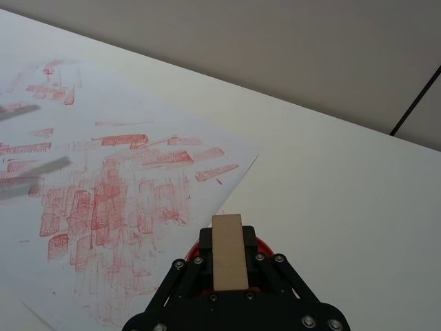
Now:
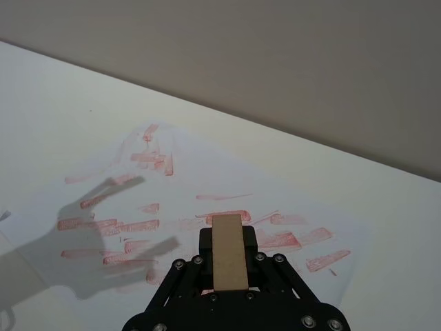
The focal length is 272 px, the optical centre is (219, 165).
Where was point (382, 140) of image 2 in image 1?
[278, 74]
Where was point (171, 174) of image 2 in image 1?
[71, 103]
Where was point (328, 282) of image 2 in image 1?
[213, 189]
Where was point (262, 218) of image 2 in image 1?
[159, 141]
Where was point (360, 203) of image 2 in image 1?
[254, 128]
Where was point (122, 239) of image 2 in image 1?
[6, 160]
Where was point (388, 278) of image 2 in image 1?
[268, 185]
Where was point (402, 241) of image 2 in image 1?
[285, 157]
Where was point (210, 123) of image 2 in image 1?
[120, 61]
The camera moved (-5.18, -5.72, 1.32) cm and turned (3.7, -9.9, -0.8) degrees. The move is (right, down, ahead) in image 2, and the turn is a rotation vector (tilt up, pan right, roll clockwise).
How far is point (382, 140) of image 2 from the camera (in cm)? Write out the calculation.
Same point in image 1: (278, 74)
Lens distortion: small
Without the rotation = (278, 74) rotated by (-3.7, 9.9, 0.8) degrees = (329, 90)
Disparity in x = 329 − 382 = -53 px
Pixels from centre = 329 − 219 = 110 px
Depth = (focal length × move right − pixels from centre × move ahead) ÷ disparity = (272 × (-5.18) − 110 × 1.32) ÷ (-53) = (-1408.96 − 145.2) ÷ (-53) = -1554.16 ÷ (-53) = 29.3 cm
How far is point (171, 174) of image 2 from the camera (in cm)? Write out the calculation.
Same point in image 1: (71, 103)
Lens distortion: small
Without the rotation = (71, 103) rotated by (-3.7, 9.9, 0.8) degrees = (129, 123)
Disparity in y = 123 − 174 = -51 px
Pixels from centre = 123 − 165 = -42 px
Depth = (focal length × move down − pixels from centre × move ahead) ÷ disparity = (272 × (-5.72) − (-42) × 1.32) ÷ (-51) = (-1555.84 − (-55.44)) ÷ (-51) = -1500.4 ÷ (-51) = 29.4 cm
